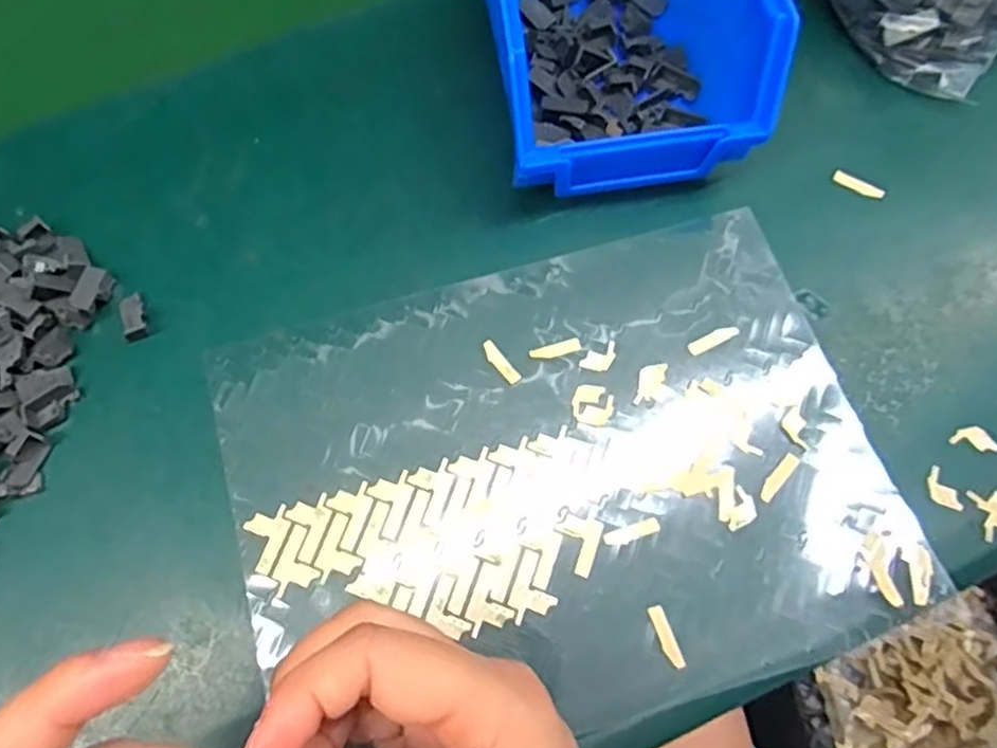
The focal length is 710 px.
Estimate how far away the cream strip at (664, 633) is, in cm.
25.7
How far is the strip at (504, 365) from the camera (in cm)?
29.7
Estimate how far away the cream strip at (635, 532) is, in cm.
27.1
